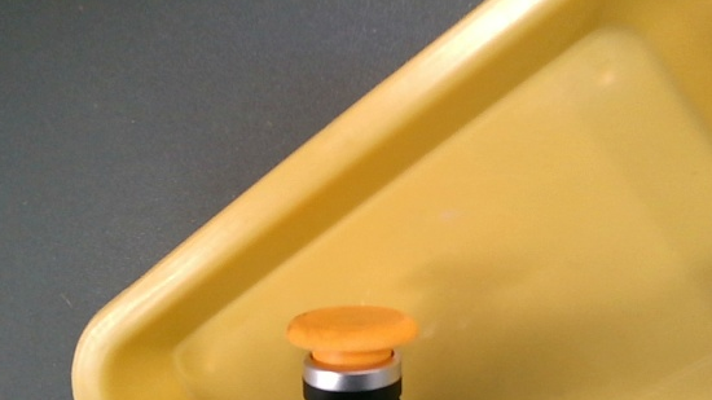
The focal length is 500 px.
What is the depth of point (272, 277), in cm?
19.8
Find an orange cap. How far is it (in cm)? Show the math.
Location: (344, 338)
Endpoints: (288, 337), (413, 337)
Size in pixels = 413 - 288 = 125 px
True size ≈ 3.6 cm
Distance = focal length × true size / size in pixels = 500 × 3.6 / 125 = 14.4 cm
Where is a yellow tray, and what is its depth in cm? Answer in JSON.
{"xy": [558, 189], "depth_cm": 17.8}
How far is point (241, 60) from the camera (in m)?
0.190
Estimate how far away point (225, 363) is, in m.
0.206
